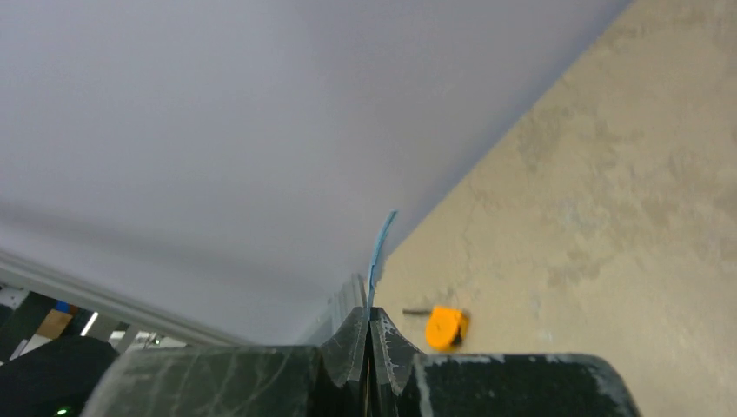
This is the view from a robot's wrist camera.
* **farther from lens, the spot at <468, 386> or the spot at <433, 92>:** The spot at <433, 92>.
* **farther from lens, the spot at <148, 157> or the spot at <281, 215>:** The spot at <281, 215>.
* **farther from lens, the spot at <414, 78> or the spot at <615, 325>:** The spot at <414, 78>.
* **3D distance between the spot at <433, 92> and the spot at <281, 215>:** 338 millimeters.
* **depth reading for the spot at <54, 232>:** 631 millimeters.
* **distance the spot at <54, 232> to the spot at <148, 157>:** 227 millimeters.
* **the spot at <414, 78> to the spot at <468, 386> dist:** 599 millimeters.
